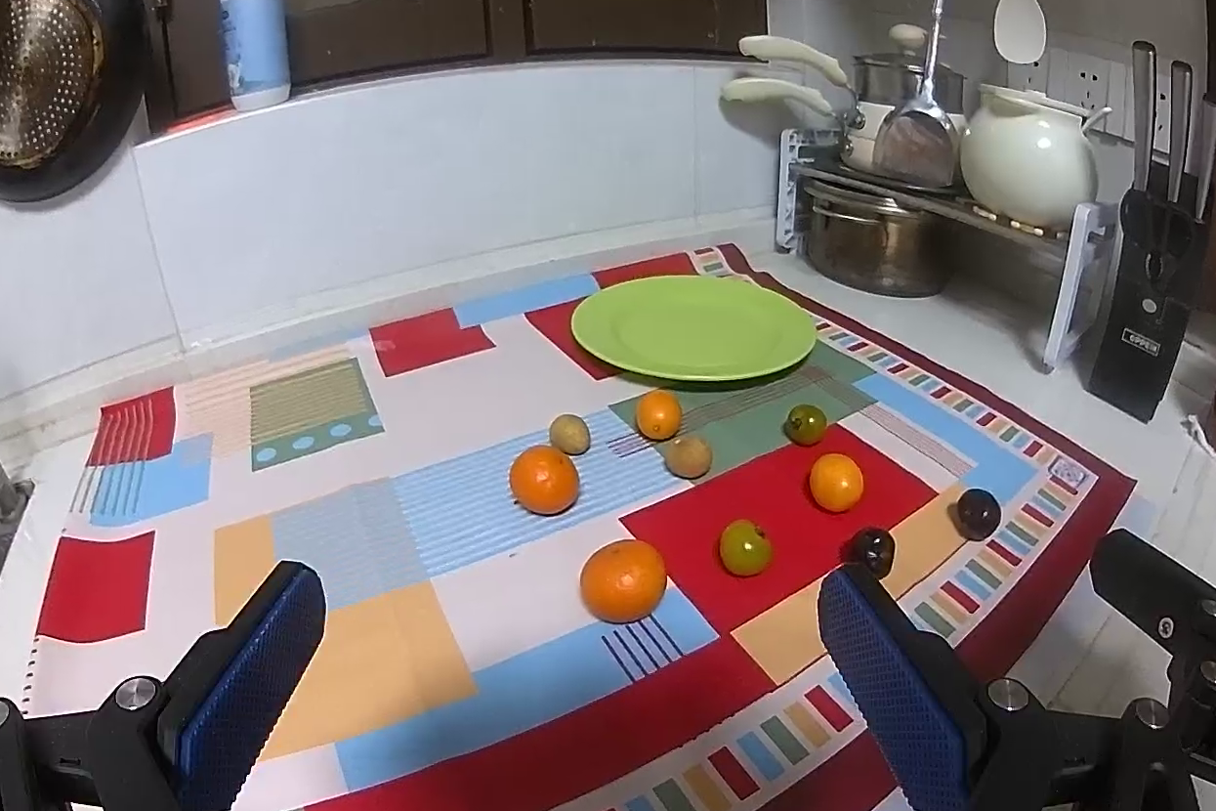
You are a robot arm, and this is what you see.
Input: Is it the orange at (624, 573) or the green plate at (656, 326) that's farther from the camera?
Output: green plate
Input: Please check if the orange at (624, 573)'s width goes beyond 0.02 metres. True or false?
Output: True.
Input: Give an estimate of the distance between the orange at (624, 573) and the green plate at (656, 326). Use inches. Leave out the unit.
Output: 12.9
